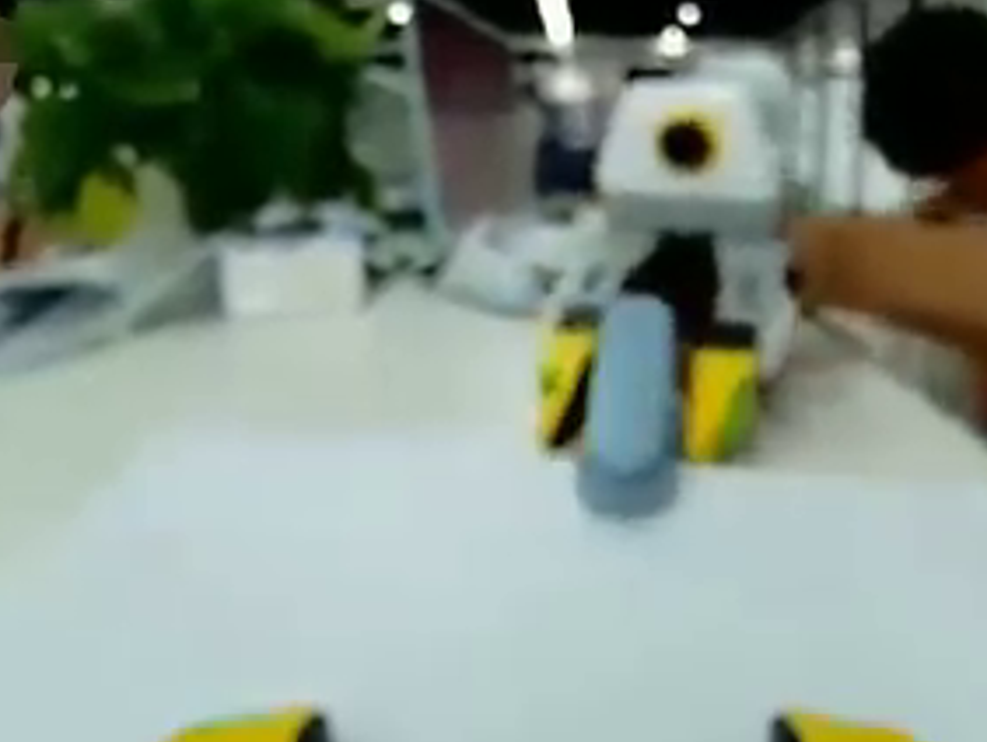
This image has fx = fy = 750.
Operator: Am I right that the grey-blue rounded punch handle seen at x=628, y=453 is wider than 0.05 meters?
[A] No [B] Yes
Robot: [A]
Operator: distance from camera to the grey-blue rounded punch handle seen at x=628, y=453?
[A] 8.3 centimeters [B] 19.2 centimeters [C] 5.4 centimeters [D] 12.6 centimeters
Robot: [B]
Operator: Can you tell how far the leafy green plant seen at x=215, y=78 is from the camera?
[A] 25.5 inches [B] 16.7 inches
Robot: [B]
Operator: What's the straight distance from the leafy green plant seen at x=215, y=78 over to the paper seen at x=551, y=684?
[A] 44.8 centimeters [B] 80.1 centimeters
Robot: [A]
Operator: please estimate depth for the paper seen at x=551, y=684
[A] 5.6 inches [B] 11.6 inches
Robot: [A]
